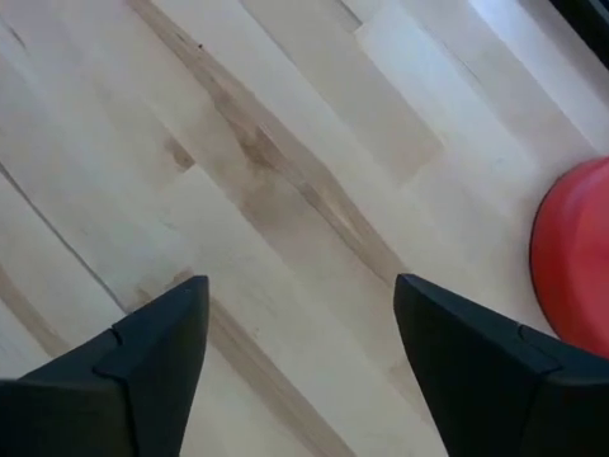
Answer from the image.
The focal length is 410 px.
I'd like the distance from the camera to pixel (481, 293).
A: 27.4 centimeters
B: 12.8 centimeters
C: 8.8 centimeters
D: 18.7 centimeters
A

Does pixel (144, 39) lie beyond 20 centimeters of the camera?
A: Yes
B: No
A

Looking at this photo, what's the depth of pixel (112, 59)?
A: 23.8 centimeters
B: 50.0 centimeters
A

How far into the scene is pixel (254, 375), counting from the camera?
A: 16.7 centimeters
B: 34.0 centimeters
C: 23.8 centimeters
C

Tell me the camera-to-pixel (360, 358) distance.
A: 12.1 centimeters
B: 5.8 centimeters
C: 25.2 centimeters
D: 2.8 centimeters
C

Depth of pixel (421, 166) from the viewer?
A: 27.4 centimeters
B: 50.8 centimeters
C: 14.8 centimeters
A

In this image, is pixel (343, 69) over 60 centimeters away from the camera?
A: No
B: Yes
A

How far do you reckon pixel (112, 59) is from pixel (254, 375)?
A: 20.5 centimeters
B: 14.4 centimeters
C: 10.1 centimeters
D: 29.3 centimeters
A

